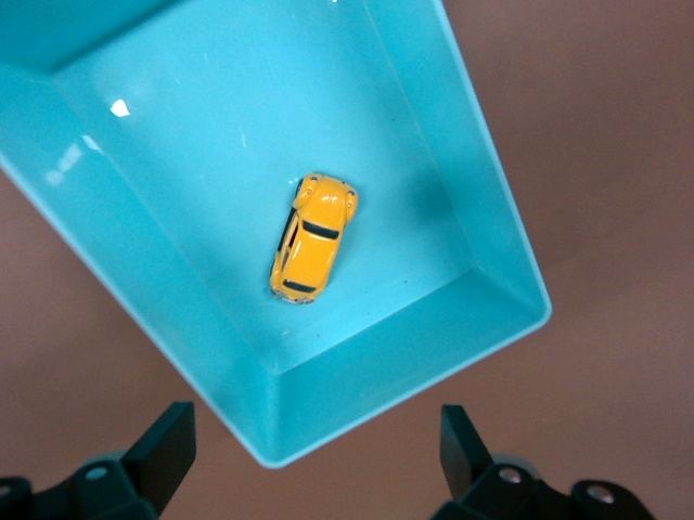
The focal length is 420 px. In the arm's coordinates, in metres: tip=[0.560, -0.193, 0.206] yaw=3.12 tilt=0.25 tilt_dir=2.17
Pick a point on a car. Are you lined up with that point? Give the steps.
Car: at (311, 237)
Where the gripper would land: (300, 268)
Error right in the picture ≈ 0.010 m
Error up in the picture ≈ 0.024 m
Picture right, in the arm's axes = (cos(yaw), sin(yaw)) = (cos(3.12), sin(3.12)) = (-1.000, 0.022)
Picture up, in the arm's axes = (-sin(yaw), cos(yaw)) = (-0.022, -1.000)
Move = error right · picture right + error up · picture up = 0.010 · (-1.000, 0.022) + 0.024 · (-0.022, -1.000) = (-0.011, -0.024) m
Goal = tip + move = (0.560, -0.193) + (-0.011, -0.024) = (0.549, -0.217) m
Length of the move = √((-0.011)² + (-0.024)²) = 0.026 m
Lined up (within 0.02 m)? 0.026 ≥ 0.02, so no
